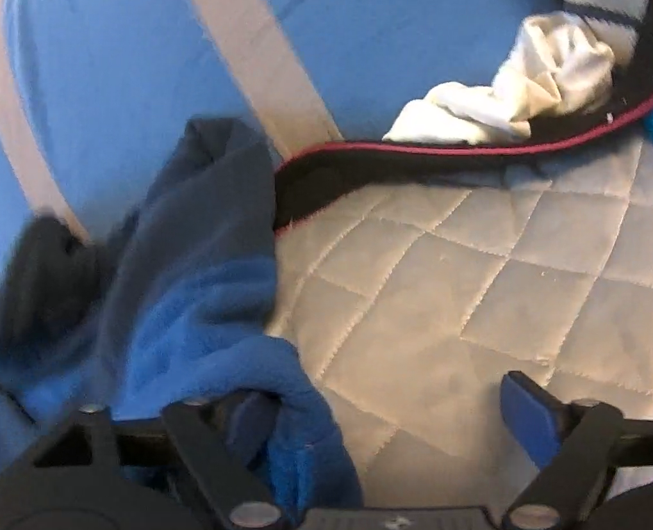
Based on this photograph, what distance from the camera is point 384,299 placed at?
8.39 inches

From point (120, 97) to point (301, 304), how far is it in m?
0.193

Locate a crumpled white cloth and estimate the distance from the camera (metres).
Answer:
(525, 94), 0.208 metres

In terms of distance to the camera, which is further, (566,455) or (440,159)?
(440,159)

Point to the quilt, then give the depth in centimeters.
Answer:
(493, 280), 19.0 centimeters

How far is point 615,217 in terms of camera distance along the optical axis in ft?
0.568

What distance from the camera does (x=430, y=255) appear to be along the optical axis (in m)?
0.217

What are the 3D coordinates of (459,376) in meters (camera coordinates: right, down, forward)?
(0.049, 0.042, 0.168)

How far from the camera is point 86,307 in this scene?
30.3cm

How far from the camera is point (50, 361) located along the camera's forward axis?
1.050 ft

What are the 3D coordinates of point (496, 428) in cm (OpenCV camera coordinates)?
(5.7, 5.6, 14.7)

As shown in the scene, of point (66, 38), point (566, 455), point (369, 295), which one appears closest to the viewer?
point (566, 455)

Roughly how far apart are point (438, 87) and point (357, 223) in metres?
0.091

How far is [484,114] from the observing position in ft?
0.701

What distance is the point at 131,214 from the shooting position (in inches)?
12.24

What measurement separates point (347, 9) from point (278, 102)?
7.1 centimetres

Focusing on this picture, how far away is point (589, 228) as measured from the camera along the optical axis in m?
0.179

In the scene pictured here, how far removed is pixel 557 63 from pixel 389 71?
9.8 cm

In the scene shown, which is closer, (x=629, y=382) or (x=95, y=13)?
(x=629, y=382)
